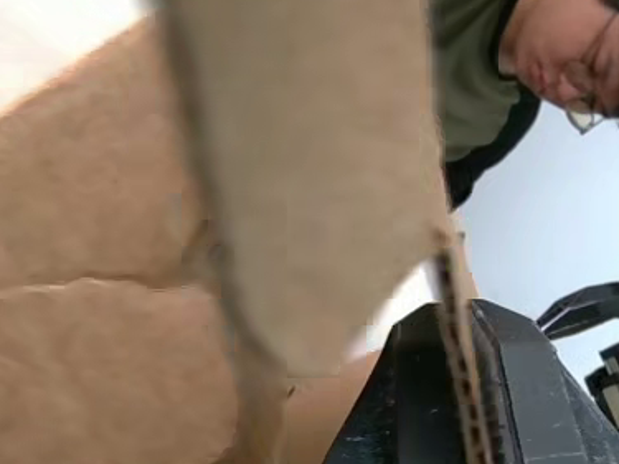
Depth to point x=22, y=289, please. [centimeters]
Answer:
Its depth is about 7.4 cm.
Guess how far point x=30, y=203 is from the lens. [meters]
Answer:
Roughly 0.075 m from the viewpoint.
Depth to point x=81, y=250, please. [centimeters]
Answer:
The depth is 7.4 cm.
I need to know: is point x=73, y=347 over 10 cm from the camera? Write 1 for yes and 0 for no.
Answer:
0
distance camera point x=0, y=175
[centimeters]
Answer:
Depth: 7.6 cm.
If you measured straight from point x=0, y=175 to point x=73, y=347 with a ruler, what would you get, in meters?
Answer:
Somewhere around 0.021 m.
